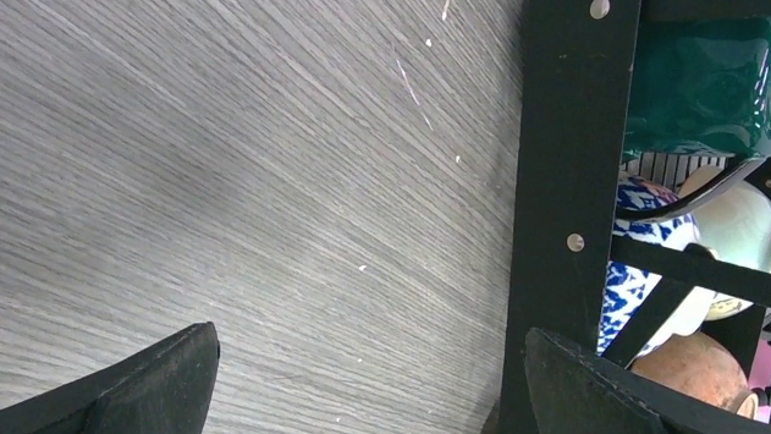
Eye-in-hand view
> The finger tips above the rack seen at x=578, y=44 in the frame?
no
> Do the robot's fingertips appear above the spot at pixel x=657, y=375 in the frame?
yes
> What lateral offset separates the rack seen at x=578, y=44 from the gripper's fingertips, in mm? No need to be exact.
right: 85 mm
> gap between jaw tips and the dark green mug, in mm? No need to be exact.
171 mm
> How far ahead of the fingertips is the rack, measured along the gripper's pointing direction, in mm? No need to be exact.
124 mm
